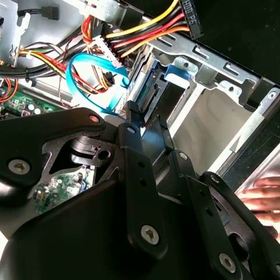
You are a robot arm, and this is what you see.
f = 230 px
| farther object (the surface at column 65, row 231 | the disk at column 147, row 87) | the disk at column 147, row 87 |
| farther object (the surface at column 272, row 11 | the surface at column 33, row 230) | the surface at column 272, row 11 |
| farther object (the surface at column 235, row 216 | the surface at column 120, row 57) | the surface at column 120, row 57 |
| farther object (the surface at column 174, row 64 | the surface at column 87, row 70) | the surface at column 87, row 70 |
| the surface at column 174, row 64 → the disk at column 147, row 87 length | 1.0 inches |
